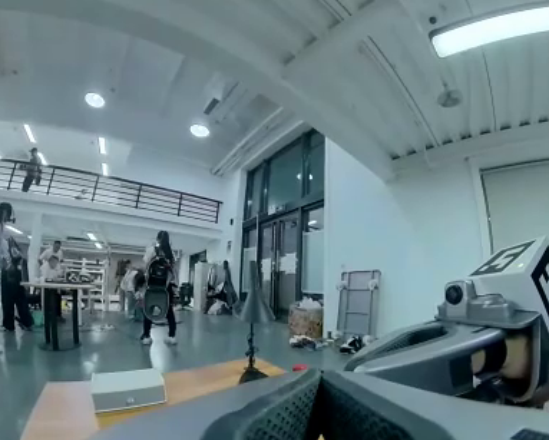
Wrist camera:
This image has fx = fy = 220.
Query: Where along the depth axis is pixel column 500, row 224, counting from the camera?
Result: 163.2 centimetres.
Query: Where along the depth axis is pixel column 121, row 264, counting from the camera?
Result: 473.7 centimetres.
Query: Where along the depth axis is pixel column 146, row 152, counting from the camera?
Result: 542.7 centimetres.
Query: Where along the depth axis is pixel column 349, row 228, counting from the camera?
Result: 316.0 centimetres.
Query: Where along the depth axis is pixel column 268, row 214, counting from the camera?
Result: 516.5 centimetres.
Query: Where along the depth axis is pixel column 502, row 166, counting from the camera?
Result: 172.4 centimetres.
